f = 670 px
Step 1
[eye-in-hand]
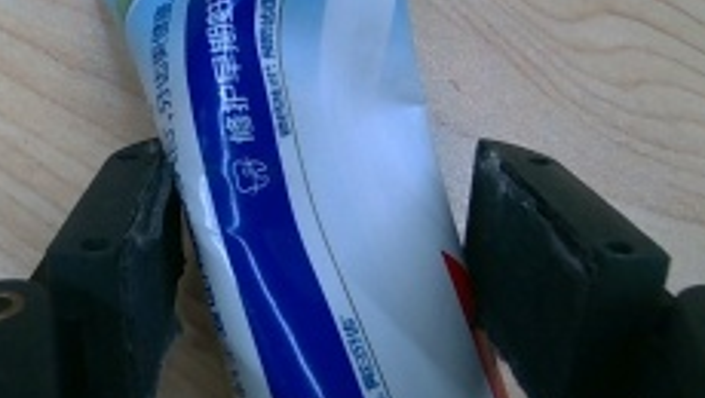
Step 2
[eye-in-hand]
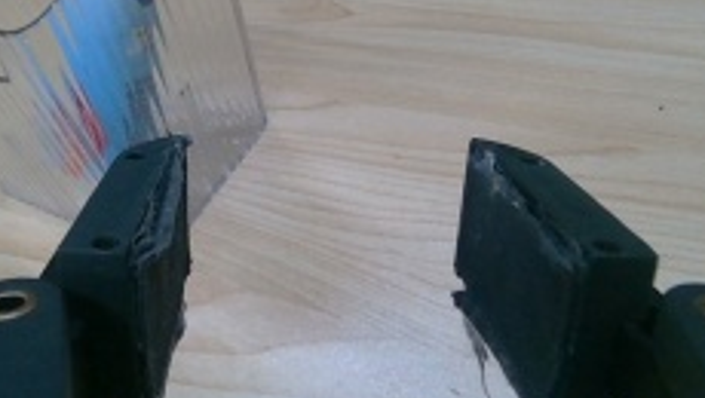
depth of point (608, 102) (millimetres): 259
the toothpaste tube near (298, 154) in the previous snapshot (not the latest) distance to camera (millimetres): 89
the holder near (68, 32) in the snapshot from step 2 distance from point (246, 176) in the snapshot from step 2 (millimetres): 104
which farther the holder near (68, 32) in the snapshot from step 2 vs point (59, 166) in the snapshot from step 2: point (59, 166) in the snapshot from step 2
